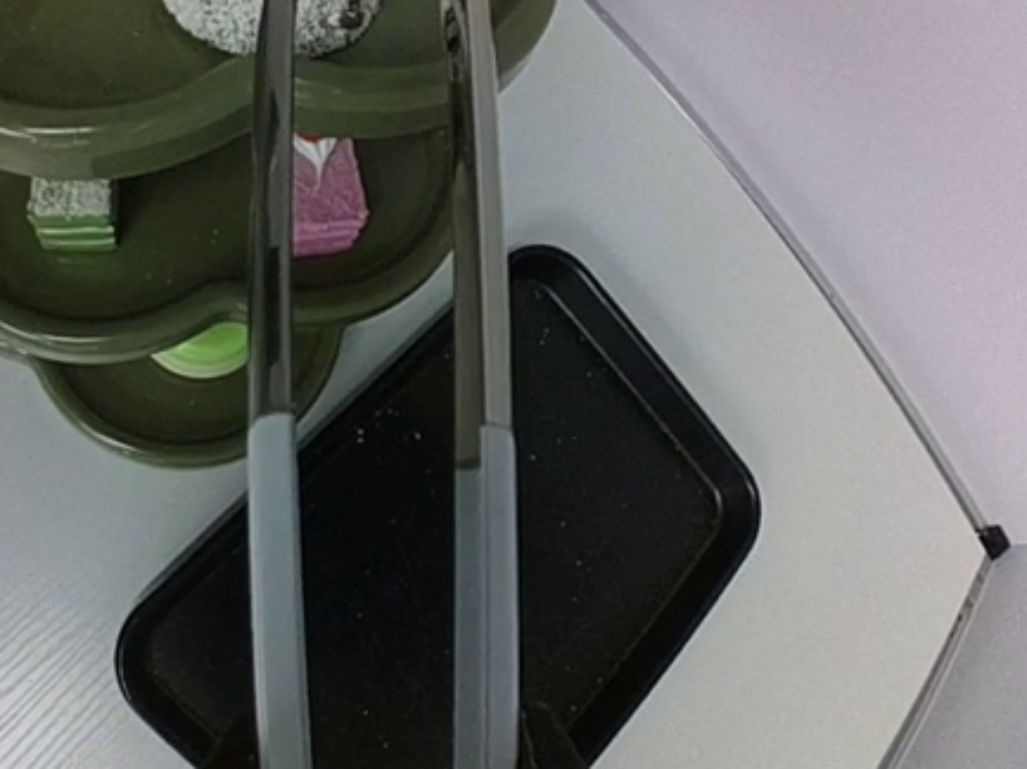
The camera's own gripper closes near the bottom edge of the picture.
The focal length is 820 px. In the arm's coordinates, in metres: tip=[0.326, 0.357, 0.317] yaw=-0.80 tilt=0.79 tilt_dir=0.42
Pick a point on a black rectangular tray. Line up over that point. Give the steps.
Black rectangular tray: pixel (606, 518)
Going straight down, the gripper lands at: (189, 597)
Offset right in the image ~ 0.240 m
Offset up in the image ~ 0.039 m
Image right, in the arm's axes = (cos(yaw), sin(yaw)) = (cos(-0.80), sin(-0.80)) = (0.697, -0.717)
Image up, in the arm's axes = (-sin(yaw), cos(yaw)) = (0.717, 0.697)
Move = offset right * image right + offset up * image up = 0.240 * (0.697, -0.717) + 0.039 * (0.717, 0.697) = (0.195, -0.145) m
Goal = tip + move = (0.326, 0.357) + (0.195, -0.145) = (0.521, 0.212) m
Length of the move = sqrt(0.195**2 + (-0.145)**2) = 0.243 m
Lined up to begin with (within 0.02 m)? 0.243 >= 0.02, so no
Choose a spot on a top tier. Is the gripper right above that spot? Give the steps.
Top tier: pixel (15, 43)
Going straight down, the gripper lands at: (189, 597)
Offset right in the image ~ -0.069 m
Offset up in the image ~ 0.137 m
Image right, in the arm's axes = (cos(yaw), sin(yaw)) = (cos(-0.80), sin(-0.80)) = (0.697, -0.717)
Image up, in the arm's axes = (-sin(yaw), cos(yaw)) = (0.717, 0.697)
Move = offset right * image right + offset up * image up = -0.069 * (0.697, -0.717) + 0.137 * (0.717, 0.697) = (0.050, 0.145) m
Goal = tip + move = (0.326, 0.357) + (0.050, 0.145) = (0.376, 0.502) m
Length of the move = sqrt(0.050**2 + 0.145**2) = 0.153 m
Lined up (within 0.02 m)? 0.153 >= 0.02, so no
